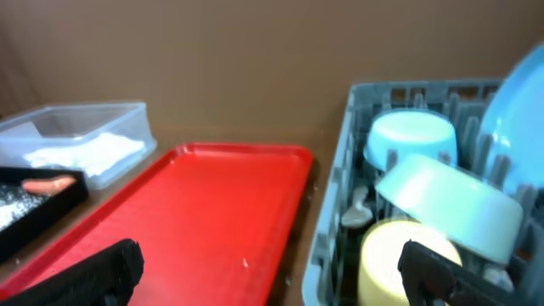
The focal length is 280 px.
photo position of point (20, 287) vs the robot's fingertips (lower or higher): lower
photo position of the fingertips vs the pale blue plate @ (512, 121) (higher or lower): lower
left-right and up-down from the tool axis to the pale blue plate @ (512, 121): right by 31.7 cm, then down by 4.1 cm
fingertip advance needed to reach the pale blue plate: 27.2 cm
